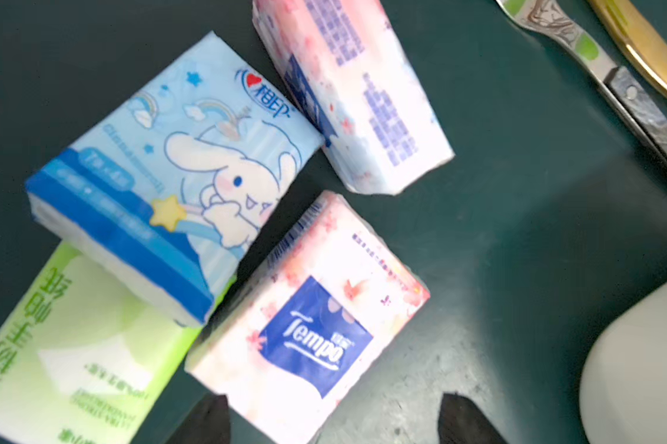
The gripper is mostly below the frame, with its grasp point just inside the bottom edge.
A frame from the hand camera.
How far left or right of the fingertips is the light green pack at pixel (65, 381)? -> left: 3.2 in
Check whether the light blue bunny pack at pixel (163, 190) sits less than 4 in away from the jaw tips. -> yes
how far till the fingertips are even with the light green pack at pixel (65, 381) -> about 0.8 in
